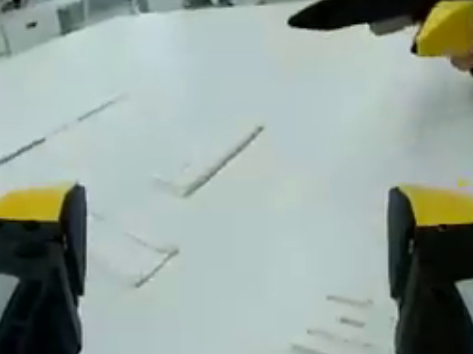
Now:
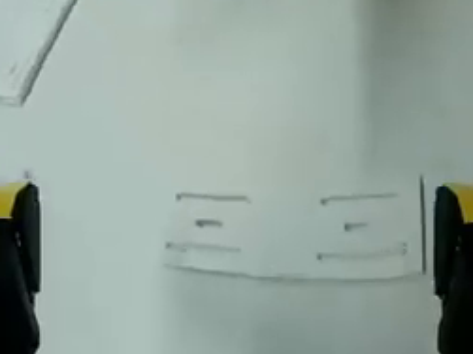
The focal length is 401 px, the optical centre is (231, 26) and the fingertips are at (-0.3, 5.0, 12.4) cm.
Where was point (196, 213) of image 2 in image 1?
[341, 313]
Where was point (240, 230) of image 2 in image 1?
[377, 333]
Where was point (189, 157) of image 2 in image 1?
[345, 271]
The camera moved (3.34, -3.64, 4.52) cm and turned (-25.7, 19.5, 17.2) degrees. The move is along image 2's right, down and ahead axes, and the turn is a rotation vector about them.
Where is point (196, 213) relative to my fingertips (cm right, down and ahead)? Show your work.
Same point in image 1: (341, 313)
Lens distortion: too large to triangulate
Depth ≈ 16.3 cm
Right of the camera ≈ -1.5 cm
Down from the camera ≈ 8.3 cm
From the fingertips = (right, down, depth) - fingertips = (-1.5, 8.3, 16.3) - (-0.3, 5.0, 12.4) = (-1.2, 3.3, 3.9) cm
Between the fingers? no
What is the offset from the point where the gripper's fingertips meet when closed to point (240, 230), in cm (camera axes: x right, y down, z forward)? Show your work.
Same point in image 1: (377, 333)
Lens distortion: too large to triangulate
Depth ≈ 15.3 cm
Right of the camera ≈ 0.4 cm
Down from the camera ≈ 8.6 cm
From the fingertips = (right, down, depth) - fingertips = (0.4, 8.6, 15.3) - (-0.3, 5.0, 12.4) = (0.7, 3.6, 2.9) cm
Between the fingers? no
